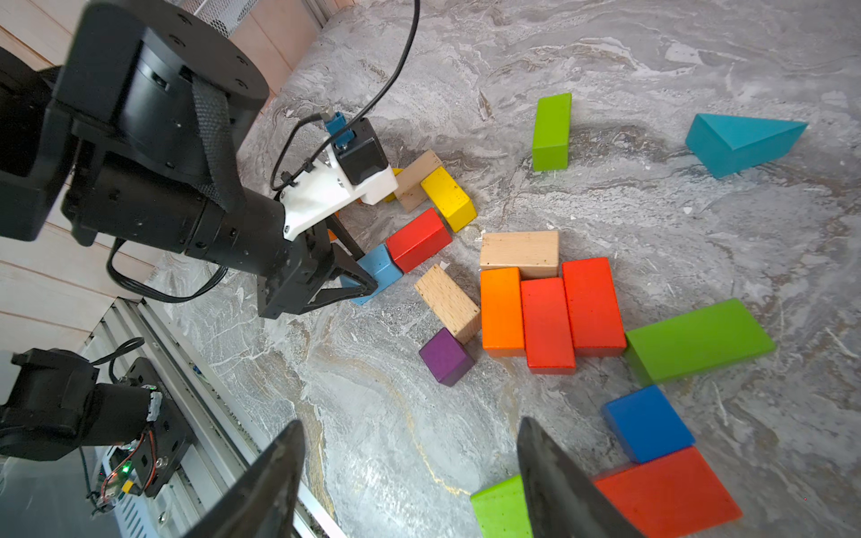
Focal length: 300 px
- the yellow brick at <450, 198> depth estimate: 29.5 cm
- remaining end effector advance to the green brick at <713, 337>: 7.5 cm
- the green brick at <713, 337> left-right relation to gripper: right
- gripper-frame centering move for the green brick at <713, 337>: right: 17.1 cm, then down: 2.3 cm
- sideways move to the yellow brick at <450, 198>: right: 3.3 cm
